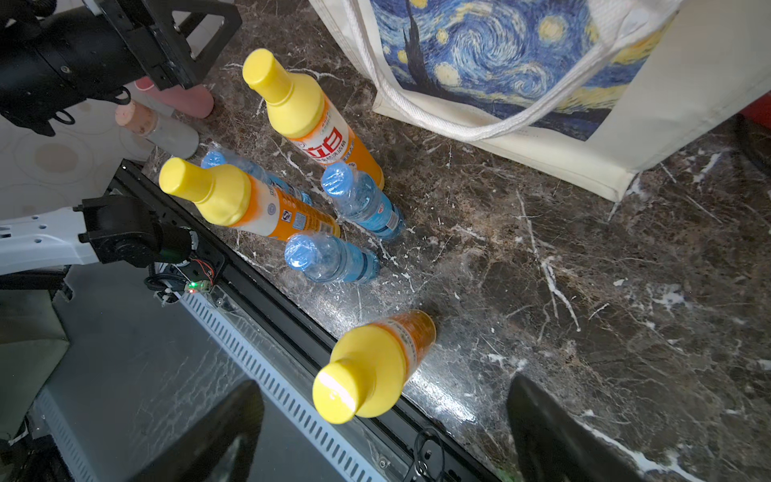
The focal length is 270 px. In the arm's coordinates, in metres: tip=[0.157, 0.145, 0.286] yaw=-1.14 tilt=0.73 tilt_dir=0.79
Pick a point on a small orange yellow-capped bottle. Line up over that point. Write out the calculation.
Small orange yellow-capped bottle: at (234, 199)
Where the gripper would land: (448, 326)
Offset right in the image: about -0.164 m
Offset up in the image: about 0.110 m
Image right, in the arm's axes = (cos(yaw), sin(yaw)) = (cos(-1.14), sin(-1.14)) = (0.418, -0.909)
Image up, in the arm's axes = (-sin(yaw), cos(yaw)) = (0.909, 0.418)
Move = offset right * image right + offset up * image up = -0.164 * (0.418, -0.909) + 0.110 * (0.909, 0.418) = (0.031, 0.195) m
New position = tip + move = (0.157, 0.145) + (0.031, 0.195) = (0.188, 0.340) m
Distance to move = sqrt(0.031^2 + 0.195^2) = 0.197 m
Already lined up (within 0.02 m)? 0.197 >= 0.02, so no
